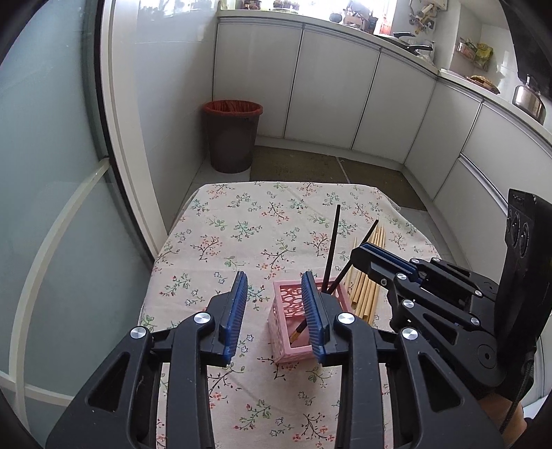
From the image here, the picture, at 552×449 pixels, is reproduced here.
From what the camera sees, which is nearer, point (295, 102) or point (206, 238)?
point (206, 238)

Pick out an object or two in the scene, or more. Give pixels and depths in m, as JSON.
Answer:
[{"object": "pink basket", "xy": [288, 346], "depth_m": 0.168}]

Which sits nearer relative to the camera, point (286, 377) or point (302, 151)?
point (286, 377)

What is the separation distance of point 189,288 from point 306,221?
0.25 m

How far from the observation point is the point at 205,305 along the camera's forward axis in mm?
280

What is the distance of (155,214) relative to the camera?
33.8cm

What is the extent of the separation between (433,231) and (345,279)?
892 mm

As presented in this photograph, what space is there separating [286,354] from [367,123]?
3.954 ft

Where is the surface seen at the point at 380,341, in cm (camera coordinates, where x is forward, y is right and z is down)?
(6.8, 4.1, 4.6)

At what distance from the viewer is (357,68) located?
2.634ft

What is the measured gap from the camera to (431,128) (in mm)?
893

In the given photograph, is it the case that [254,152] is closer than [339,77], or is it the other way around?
[339,77]

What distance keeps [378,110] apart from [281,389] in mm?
1247

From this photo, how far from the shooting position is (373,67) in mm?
787

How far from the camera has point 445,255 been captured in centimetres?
78.6

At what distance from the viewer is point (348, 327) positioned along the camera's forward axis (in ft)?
0.24

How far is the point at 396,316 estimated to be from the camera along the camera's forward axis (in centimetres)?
10.1

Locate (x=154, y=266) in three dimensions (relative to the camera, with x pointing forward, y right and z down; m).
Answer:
(0.309, -0.200, 0.069)
